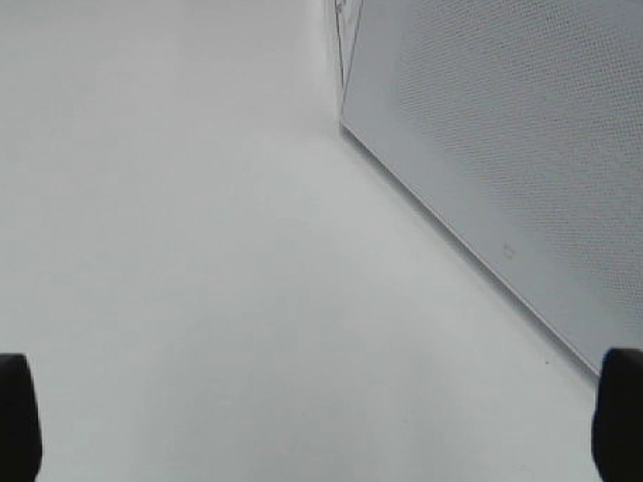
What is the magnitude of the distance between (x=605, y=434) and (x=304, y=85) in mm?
456

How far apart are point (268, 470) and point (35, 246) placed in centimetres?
19.6

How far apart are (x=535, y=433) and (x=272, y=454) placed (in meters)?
0.138

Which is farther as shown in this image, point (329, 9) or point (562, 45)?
point (329, 9)

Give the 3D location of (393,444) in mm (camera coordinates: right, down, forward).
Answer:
(36, 103, 355)

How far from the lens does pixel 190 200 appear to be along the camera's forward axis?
453mm

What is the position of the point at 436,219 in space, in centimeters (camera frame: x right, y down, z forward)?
(7.7, -1.4, 46.5)

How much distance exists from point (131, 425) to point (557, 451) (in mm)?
216

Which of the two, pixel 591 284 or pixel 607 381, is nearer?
pixel 607 381

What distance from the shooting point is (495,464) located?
1.162 feet

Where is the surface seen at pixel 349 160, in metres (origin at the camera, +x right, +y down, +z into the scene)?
(0.020, -0.057, 0.492)

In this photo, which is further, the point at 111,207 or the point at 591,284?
the point at 111,207

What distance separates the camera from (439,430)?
1.190ft

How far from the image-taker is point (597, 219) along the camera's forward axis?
0.350 metres

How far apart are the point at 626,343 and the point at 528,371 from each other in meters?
0.055

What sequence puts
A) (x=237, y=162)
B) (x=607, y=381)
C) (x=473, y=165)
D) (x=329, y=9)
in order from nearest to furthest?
(x=607, y=381) → (x=473, y=165) → (x=237, y=162) → (x=329, y=9)

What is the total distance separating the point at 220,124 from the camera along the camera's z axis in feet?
1.656

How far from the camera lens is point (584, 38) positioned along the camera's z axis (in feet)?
1.046

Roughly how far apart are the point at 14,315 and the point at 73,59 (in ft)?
0.792

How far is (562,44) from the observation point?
1.082 ft

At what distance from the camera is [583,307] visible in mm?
382

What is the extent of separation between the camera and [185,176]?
46.7 cm

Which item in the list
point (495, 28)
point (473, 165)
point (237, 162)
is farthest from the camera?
point (237, 162)
